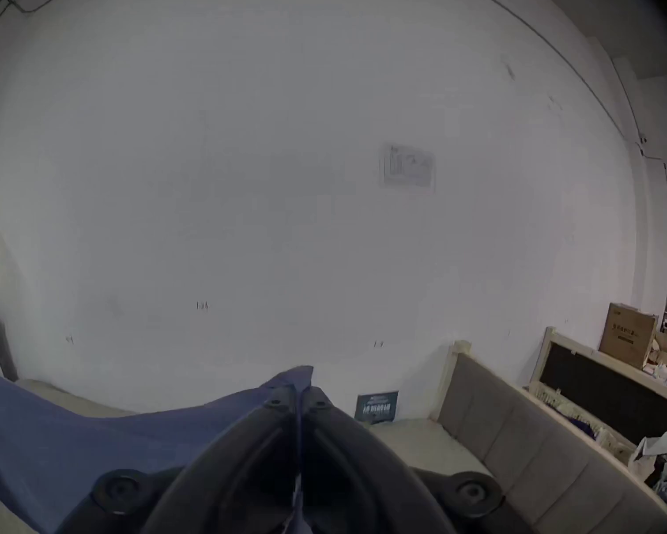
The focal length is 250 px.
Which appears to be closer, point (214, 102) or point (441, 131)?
point (214, 102)

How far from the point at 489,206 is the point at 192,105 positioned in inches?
46.80

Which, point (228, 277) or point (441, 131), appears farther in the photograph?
point (441, 131)

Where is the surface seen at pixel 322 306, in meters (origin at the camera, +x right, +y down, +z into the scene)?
(-0.036, 0.129, 0.806)

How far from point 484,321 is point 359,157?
2.802 ft

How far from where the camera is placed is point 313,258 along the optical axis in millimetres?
783

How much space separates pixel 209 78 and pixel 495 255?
1.31 m

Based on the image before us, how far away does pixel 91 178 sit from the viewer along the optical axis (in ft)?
1.85

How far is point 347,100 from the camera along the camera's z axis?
0.75m

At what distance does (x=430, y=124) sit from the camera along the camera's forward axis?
0.83m

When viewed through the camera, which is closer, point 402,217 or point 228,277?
point 228,277

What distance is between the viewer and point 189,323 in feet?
2.33

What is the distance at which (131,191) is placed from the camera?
61.7 cm

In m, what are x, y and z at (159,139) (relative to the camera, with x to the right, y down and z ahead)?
(-0.553, -0.431, 0.620)

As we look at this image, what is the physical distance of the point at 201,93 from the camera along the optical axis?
0.63 m

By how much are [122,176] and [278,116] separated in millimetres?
565

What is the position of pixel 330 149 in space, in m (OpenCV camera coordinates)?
(-0.001, -0.378, 0.759)

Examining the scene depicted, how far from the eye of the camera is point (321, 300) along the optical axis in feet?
2.63

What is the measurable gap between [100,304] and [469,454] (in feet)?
4.58

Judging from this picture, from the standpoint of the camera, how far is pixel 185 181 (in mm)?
662

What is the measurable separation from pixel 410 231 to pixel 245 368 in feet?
2.42
